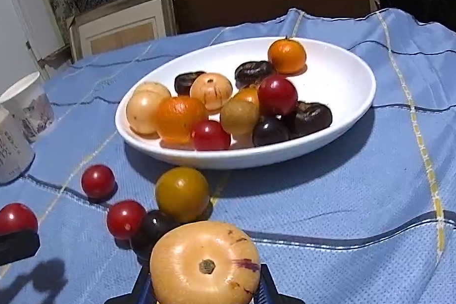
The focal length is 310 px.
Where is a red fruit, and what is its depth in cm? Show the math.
Pixel: (210, 136)
Edge pixels: (191, 135), (229, 135)
Size in the image = 229 - 191 = 38 px
True size ≈ 2.9 cm
Depth = focal length · true size / size in the image = 310 · 2.9 / 38 = 23.7 cm
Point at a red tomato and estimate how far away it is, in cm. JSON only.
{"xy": [123, 219], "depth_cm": 19.5}
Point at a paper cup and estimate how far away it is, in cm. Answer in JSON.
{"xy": [26, 100], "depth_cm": 34.9}
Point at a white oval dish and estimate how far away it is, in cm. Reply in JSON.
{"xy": [337, 78], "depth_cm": 28.5}
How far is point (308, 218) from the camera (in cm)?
18.7
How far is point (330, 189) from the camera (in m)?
0.199
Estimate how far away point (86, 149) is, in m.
0.325
